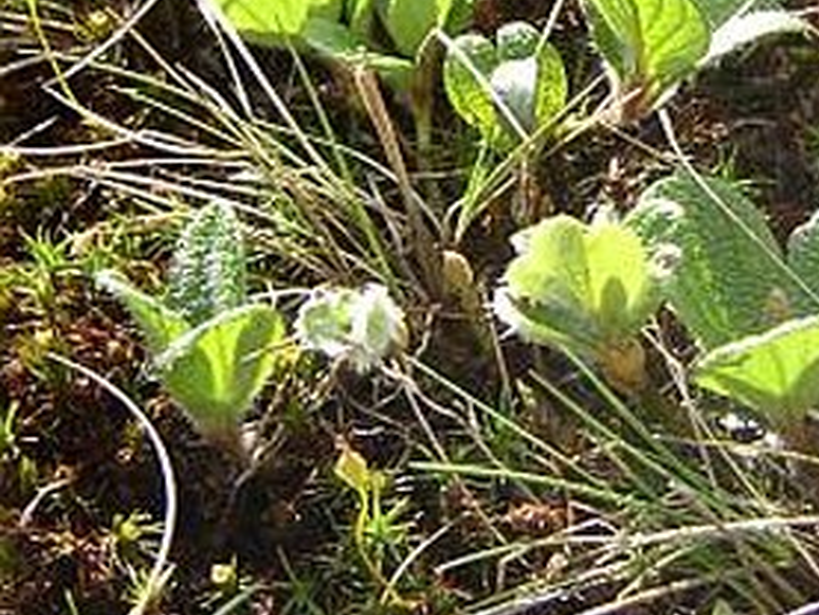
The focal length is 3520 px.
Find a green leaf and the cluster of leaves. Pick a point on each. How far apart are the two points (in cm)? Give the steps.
Green leaf: at (714, 255), depth ≈ 51.9 cm
Cluster of leaves: at (734, 291), depth ≈ 51.9 cm
Gap in the image plane ≈ 0.6 cm
Depth gap = 51.9 - 51.9 = 0.0 cm
Straight-line distance = √(gap in the image plane² + depth gap²) = √(0.6² + 0.0²) = 0.6 cm
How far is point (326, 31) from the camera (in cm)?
55.4
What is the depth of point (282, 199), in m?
0.55
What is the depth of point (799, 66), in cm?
58.5
